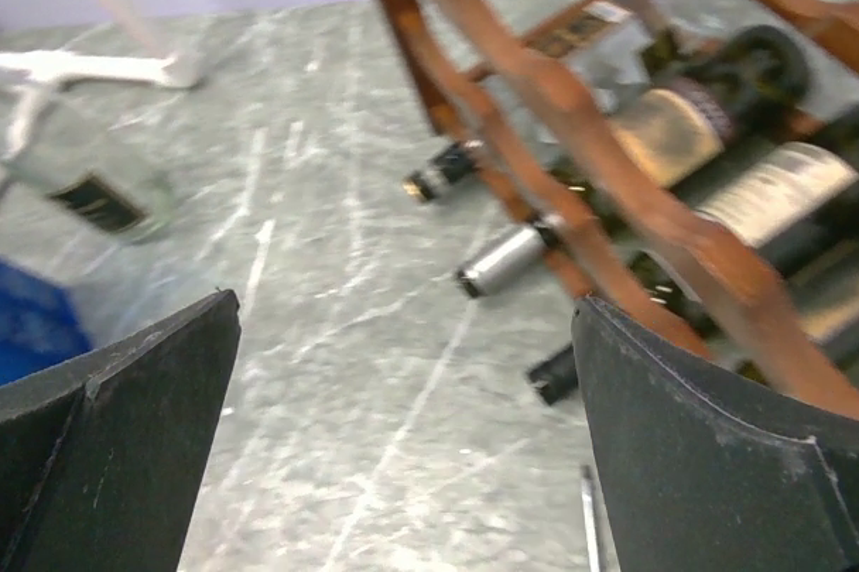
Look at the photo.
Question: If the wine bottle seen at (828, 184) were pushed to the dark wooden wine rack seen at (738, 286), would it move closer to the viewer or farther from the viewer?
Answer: closer

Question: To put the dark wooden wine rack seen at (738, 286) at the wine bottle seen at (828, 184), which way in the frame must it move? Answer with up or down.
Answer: up

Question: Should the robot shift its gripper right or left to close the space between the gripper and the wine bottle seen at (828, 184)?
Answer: right

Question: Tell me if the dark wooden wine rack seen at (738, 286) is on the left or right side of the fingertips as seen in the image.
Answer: right

